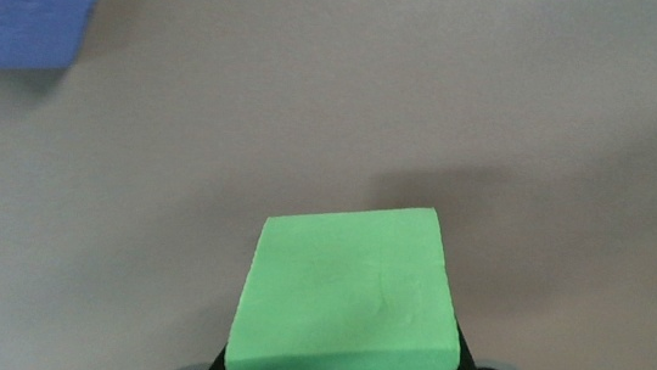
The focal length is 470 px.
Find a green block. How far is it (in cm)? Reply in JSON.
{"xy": [343, 347], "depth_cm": 11.5}
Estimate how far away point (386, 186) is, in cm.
22.2
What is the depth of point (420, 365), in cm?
11.5
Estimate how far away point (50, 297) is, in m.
0.25
